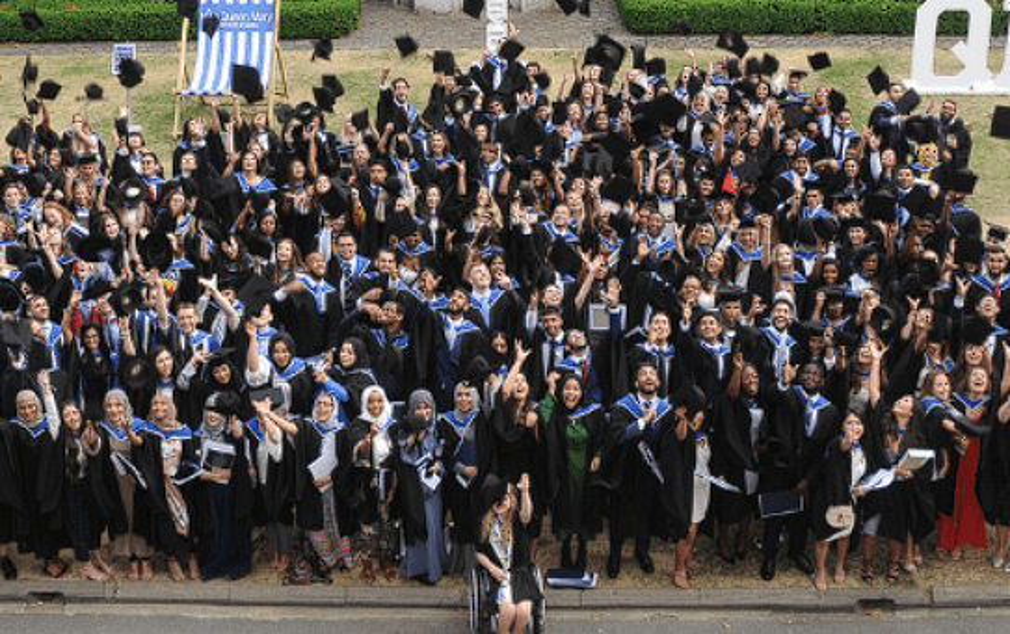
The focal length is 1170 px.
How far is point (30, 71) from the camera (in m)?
13.031
